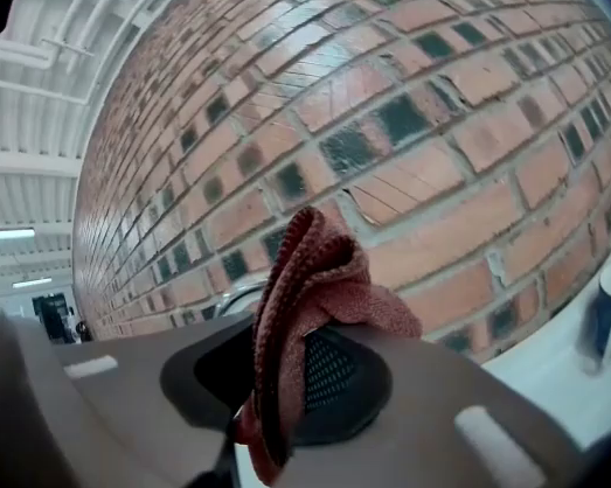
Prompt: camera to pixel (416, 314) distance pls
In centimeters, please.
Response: about 17.3 cm

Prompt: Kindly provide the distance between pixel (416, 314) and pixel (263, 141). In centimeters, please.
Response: about 27.0 cm

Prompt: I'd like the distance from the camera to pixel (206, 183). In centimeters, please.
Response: about 23.6 cm

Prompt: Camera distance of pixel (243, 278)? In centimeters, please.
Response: about 23.6 cm

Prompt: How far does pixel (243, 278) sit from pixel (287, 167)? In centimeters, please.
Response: about 16.0 cm

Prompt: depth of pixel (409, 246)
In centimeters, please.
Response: about 16.7 cm

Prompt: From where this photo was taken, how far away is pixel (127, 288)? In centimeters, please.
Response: about 41.0 cm

